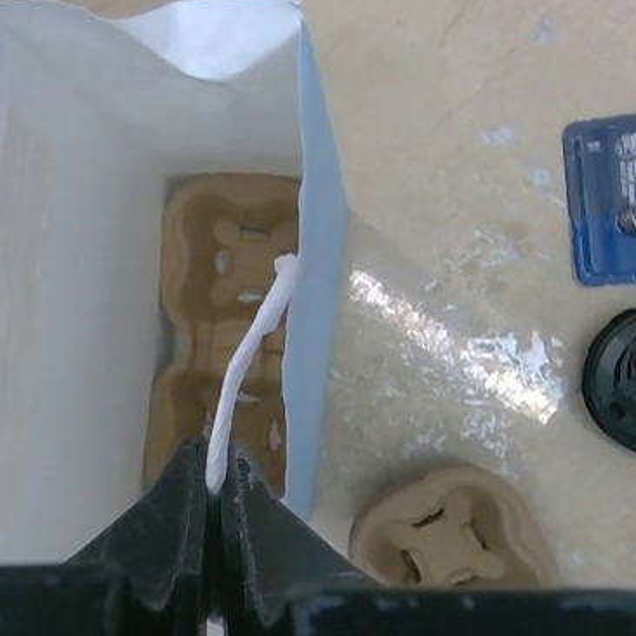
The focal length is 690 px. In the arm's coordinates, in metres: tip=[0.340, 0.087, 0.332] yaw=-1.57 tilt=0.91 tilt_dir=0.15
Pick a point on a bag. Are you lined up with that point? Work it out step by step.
Bag: at (101, 110)
Where the gripper would land if it went straight down: (314, 404)
Offset right in the picture ≈ -0.080 m
Offset up in the picture ≈ 0.135 m
Picture right, in the arm's axes = (cos(yaw), sin(yaw)) = (cos(-1.57), sin(-1.57)) = (0.001, -1.000)
Picture up, in the arm's axes = (-sin(yaw), cos(yaw)) = (1.000, 0.001)
Move = offset right × picture right + offset up × picture up = -0.080 × (0.001, -1.000) + 0.135 × (1.000, 0.001) = (0.135, 0.080) m
Target = tip + move = (0.340, 0.087) + (0.135, 0.080) = (0.475, 0.167) m
Length of the move = √(0.135² + 0.080²) = 0.157 m
Lined up (within 0.02 m)? 0.157 ≥ 0.02, so no
